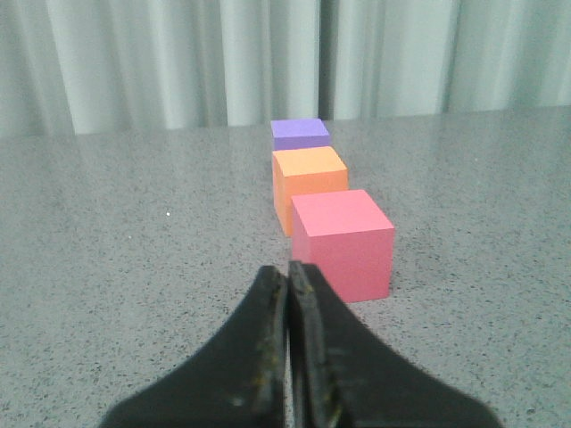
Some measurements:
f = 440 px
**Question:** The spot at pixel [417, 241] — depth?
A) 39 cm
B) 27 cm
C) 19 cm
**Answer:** A

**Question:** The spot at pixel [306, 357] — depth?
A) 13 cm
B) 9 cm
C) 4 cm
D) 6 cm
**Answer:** B

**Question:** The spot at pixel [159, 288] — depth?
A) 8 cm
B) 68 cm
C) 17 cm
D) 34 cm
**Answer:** D

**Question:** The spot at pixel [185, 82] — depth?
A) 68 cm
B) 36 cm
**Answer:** A

